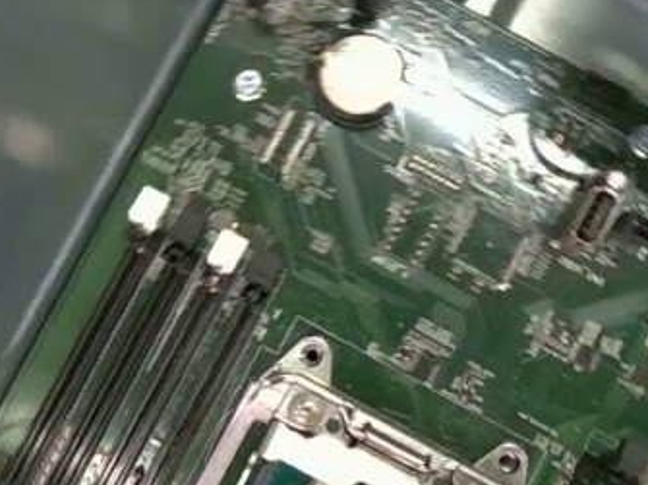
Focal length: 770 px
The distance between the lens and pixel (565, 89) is 20.0 centimeters.
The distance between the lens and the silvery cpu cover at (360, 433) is 18.5 centimeters.
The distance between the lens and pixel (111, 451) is 18.4 centimeters.
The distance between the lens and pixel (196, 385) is 18.6 centimeters.
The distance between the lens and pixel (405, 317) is 19.2 centimeters.
